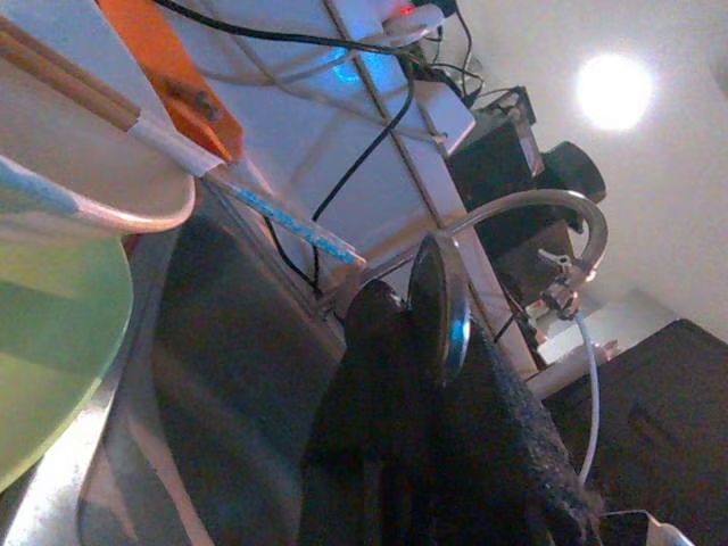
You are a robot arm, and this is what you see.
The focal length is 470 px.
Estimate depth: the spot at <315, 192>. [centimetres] I'd say 55.0 centimetres.
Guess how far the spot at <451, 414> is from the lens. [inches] Close to 2.5 inches.
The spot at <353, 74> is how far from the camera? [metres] Roughly 0.489 metres.
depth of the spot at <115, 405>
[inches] 6.6 inches from the camera.
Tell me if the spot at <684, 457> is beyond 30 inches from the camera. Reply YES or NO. NO
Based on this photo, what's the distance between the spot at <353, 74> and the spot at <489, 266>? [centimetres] roughly 31.1 centimetres
